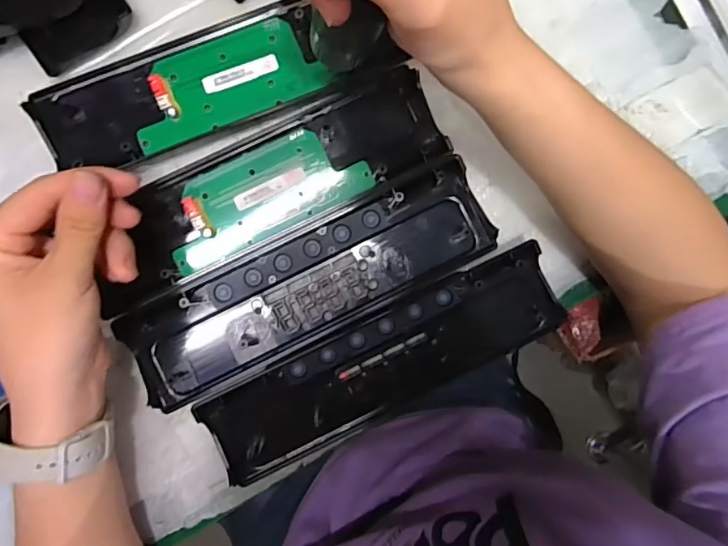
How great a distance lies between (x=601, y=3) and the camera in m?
0.362

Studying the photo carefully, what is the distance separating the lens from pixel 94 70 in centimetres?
33.9

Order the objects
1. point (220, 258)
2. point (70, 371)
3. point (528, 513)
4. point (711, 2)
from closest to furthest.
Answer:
1. point (70, 371)
2. point (528, 513)
3. point (220, 258)
4. point (711, 2)

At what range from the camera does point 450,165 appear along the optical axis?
0.351m

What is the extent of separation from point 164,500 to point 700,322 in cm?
34.7

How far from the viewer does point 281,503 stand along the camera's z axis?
1.756 feet

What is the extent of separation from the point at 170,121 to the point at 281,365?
0.567ft

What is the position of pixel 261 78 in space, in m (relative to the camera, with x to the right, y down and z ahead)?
(-0.067, -0.127, 0.338)

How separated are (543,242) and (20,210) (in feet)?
1.034

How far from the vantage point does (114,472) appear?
0.301m

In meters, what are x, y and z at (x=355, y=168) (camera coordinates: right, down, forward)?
(-0.006, -0.069, 0.344)

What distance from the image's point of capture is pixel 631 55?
14.50 inches

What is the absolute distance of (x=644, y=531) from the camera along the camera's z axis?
0.779ft

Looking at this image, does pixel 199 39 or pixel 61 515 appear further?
pixel 199 39

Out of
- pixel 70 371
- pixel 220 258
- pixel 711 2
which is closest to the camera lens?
pixel 70 371

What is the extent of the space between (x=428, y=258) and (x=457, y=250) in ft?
0.068

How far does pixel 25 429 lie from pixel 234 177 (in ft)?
0.591

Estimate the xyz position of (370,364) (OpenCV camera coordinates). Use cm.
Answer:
(0.5, 6.2, 35.5)

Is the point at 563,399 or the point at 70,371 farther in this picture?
the point at 563,399

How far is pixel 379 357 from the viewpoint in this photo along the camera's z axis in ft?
1.164

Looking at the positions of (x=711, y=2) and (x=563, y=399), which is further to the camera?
(x=563, y=399)

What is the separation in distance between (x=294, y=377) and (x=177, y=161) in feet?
0.534

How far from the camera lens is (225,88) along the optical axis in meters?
0.337
